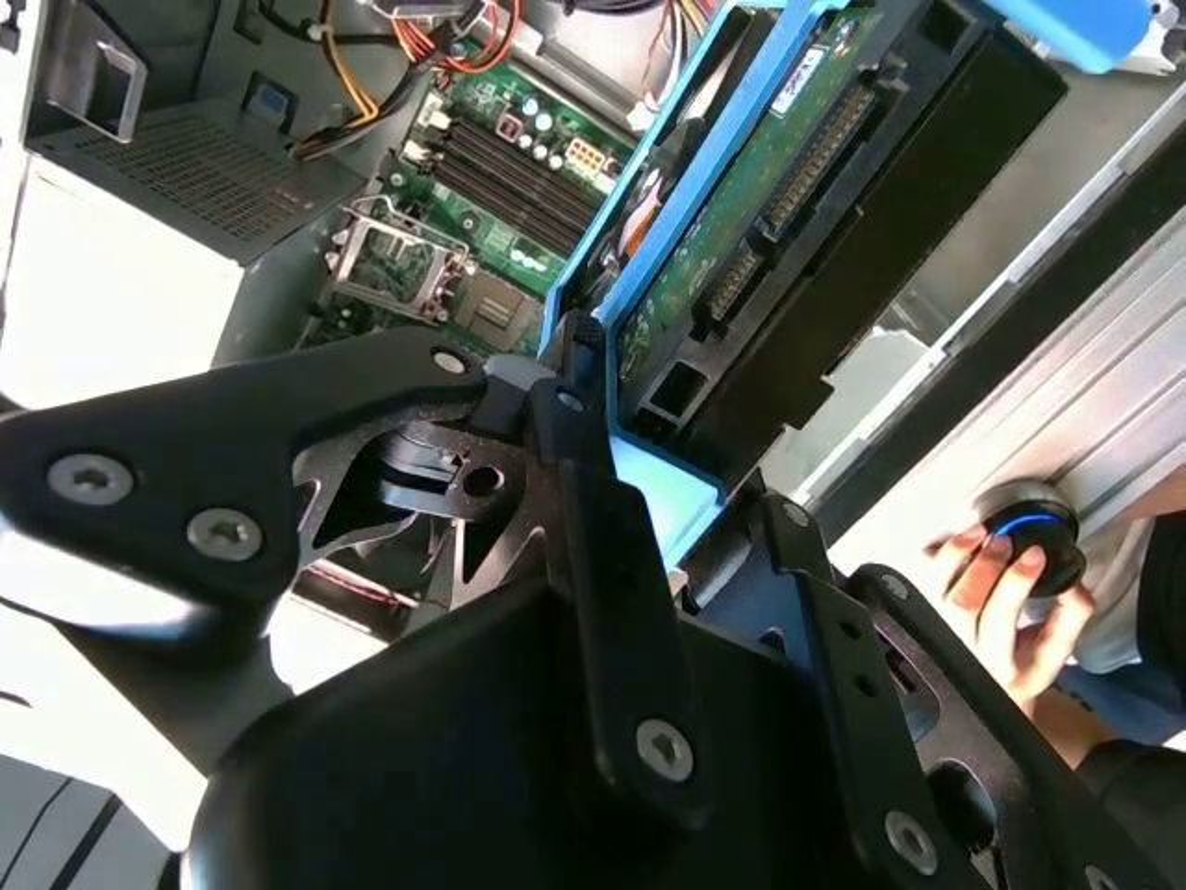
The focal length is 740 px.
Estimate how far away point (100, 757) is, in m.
0.07
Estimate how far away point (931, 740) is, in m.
0.10
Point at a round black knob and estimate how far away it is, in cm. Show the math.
Pixel: (1027, 510)
Endpoints: (1005, 483), (1073, 585)
Size in the image = sqrt((1073 - 1005)^2 + (585 - 483)^2) = 123 px
Actual size: about 7.6 cm
Depth = focal length * actual size / size in the image = 740 * 7.6 / 123 = 45.7 cm
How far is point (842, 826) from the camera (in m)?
0.07
